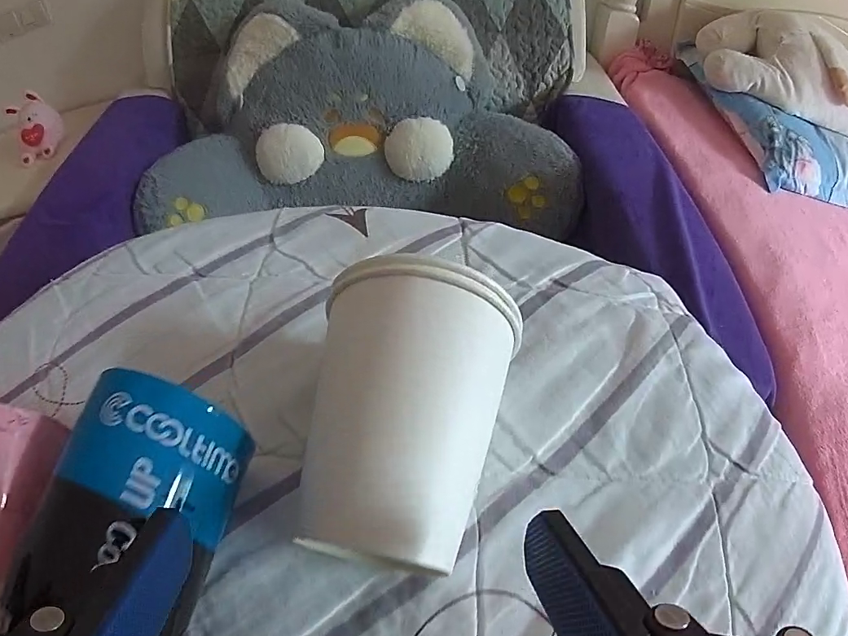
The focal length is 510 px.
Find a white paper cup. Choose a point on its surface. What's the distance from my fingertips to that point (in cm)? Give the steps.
Where the fingertips would meet: at (360, 524), depth ≈ 12.9 cm
White paper cup: at (421, 344), depth ≈ 15.1 cm
Forward = object depth - fingertip depth = 15.1 - 12.9 = 2.2 cm
Right of the fingertips ≈ 1.9 cm
Down from the fingertips ≈ -4.9 cm
Total distance = √(forward² + right² + down²) = √(2.2² + 1.9² + (-4.9)²) = 5.7 cm
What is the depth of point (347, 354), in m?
0.159
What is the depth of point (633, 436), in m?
0.191
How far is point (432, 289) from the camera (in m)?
0.154
